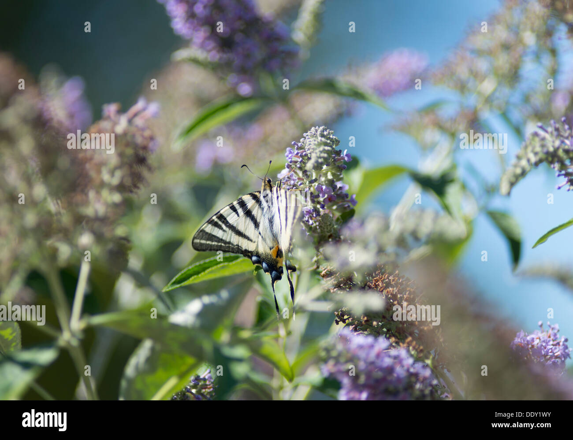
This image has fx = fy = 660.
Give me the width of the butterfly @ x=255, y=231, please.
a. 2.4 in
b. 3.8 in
a
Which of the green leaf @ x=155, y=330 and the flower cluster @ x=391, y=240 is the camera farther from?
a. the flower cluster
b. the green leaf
a
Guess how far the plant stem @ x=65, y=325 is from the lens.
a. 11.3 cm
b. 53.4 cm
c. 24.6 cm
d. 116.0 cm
c
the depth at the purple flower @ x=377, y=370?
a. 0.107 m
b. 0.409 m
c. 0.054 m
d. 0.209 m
d
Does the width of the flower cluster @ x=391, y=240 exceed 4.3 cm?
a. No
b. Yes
a
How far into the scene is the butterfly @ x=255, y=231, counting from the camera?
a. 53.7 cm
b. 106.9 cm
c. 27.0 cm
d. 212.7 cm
c
